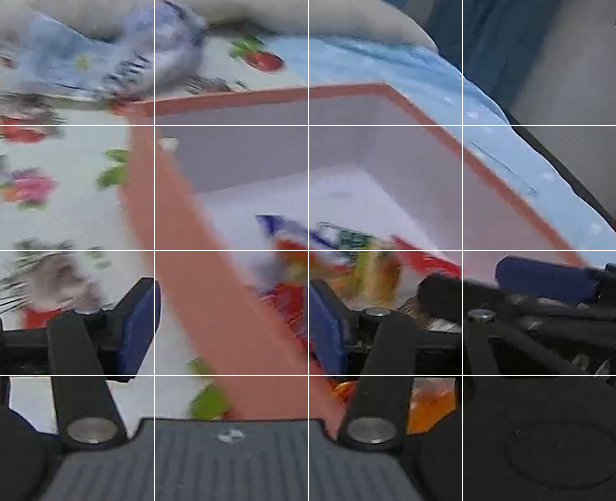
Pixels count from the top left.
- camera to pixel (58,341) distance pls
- 83 mm
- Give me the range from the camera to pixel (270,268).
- 430 mm
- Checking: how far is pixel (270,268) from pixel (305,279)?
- 84 mm
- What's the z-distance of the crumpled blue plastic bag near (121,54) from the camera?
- 478 mm
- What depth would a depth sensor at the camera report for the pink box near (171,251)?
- 333 mm
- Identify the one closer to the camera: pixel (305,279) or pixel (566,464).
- pixel (566,464)
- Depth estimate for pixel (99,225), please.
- 394 mm
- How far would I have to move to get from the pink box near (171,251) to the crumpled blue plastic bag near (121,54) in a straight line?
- 290 mm
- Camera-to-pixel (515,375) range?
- 90 mm
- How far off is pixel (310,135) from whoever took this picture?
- 498 mm
